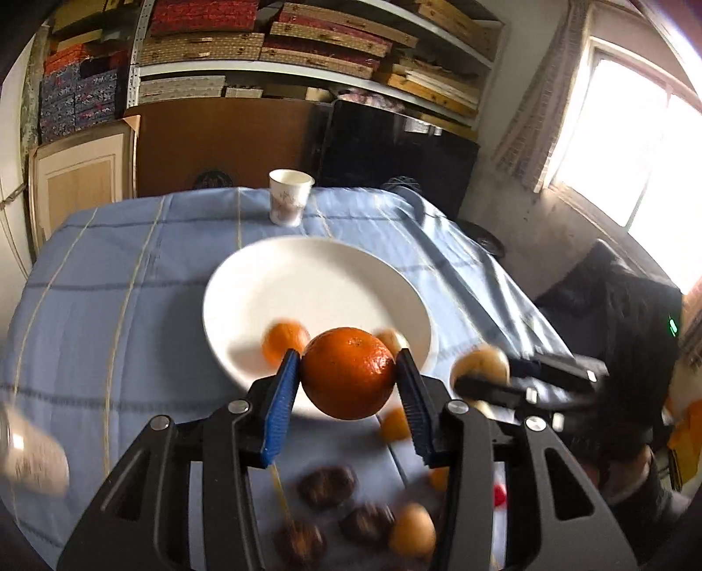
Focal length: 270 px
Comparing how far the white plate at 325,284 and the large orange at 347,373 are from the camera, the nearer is the large orange.
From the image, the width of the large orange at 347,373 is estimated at 0.04 m.
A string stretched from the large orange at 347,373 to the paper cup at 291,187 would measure 0.36 m.
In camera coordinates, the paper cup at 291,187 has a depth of 0.40 m.
